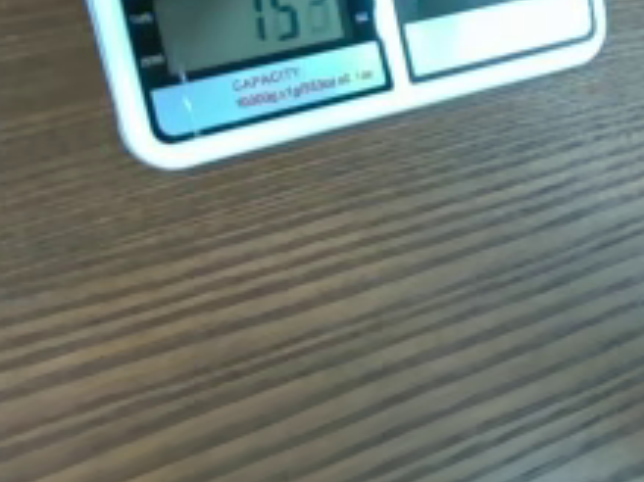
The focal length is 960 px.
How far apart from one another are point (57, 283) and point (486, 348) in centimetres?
12.5

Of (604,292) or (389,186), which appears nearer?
(389,186)

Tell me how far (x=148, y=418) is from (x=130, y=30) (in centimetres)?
9.8

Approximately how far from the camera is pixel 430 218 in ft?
0.921

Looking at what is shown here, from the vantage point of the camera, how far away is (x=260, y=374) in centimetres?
26.3

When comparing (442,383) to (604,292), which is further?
(604,292)

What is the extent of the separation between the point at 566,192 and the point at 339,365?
0.092 metres

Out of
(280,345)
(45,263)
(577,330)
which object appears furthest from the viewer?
(577,330)

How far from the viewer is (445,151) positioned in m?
0.283

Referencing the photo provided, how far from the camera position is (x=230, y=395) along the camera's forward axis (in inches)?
10.23

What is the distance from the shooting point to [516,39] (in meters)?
0.274

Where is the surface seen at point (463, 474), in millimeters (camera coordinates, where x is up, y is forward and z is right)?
(-68, 285, 42)

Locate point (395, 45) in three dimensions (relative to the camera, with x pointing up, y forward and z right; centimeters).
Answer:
(5.4, 25.9, 2.0)

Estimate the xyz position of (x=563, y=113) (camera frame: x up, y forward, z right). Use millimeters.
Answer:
(41, 298, 77)

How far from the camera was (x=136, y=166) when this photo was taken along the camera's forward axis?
9.87 inches

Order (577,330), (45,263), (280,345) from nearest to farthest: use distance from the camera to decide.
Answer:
1. (45,263)
2. (280,345)
3. (577,330)

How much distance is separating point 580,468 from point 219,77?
166 millimetres

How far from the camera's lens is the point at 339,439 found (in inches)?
10.67

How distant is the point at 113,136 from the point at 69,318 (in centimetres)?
4.7

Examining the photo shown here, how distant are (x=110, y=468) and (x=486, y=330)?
0.114m

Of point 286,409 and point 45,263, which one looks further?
point 286,409

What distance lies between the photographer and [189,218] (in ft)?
0.839

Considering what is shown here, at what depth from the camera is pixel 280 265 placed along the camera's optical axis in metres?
0.265
